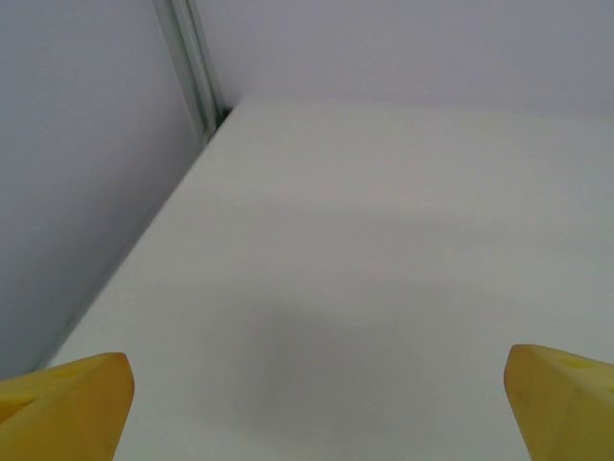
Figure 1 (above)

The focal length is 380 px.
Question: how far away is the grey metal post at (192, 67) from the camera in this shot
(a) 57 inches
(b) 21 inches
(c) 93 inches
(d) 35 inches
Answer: (b)

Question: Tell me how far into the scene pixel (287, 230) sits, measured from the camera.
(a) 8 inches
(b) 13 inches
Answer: (b)

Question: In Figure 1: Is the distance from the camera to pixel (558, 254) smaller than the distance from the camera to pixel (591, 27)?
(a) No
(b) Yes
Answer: (b)

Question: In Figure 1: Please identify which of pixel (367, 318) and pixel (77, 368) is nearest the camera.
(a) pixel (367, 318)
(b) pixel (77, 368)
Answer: (b)

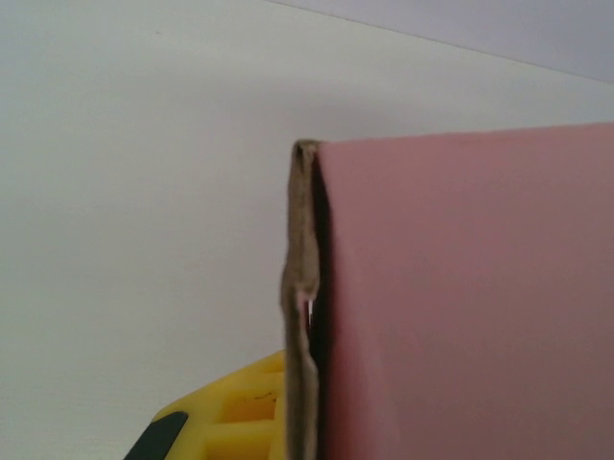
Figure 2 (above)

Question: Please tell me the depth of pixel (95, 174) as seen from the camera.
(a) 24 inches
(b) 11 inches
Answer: (b)

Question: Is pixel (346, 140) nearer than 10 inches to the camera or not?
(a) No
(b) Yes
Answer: (a)

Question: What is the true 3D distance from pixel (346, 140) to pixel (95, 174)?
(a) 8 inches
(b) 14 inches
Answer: (a)

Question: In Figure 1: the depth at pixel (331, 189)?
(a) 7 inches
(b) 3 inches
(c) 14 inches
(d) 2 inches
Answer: (c)

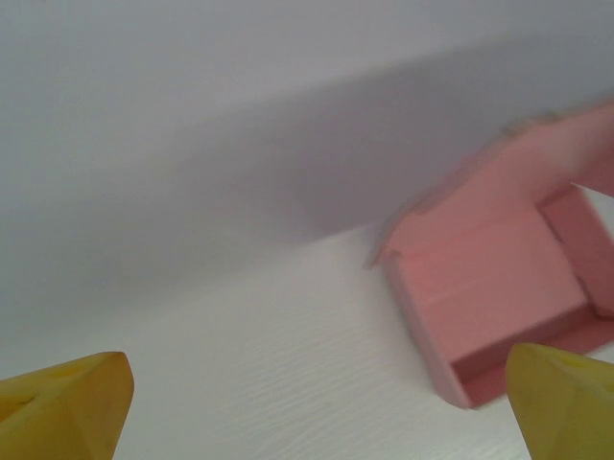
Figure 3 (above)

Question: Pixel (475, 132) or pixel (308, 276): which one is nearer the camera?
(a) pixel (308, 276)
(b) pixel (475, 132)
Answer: (a)

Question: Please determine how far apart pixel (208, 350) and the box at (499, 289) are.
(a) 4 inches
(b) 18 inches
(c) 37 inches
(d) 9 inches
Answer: (d)

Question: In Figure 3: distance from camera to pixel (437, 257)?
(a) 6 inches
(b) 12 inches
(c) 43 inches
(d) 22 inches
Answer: (b)

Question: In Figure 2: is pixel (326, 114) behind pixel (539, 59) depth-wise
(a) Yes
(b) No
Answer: (b)

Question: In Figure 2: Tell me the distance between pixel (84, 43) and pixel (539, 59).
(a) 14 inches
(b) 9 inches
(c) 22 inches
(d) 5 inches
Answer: (c)

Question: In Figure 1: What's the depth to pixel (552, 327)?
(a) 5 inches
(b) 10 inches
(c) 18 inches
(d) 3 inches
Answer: (b)

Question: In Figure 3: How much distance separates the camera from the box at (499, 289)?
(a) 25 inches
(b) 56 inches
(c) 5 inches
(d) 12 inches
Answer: (d)

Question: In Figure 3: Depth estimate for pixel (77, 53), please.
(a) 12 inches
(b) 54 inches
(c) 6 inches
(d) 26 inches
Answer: (a)

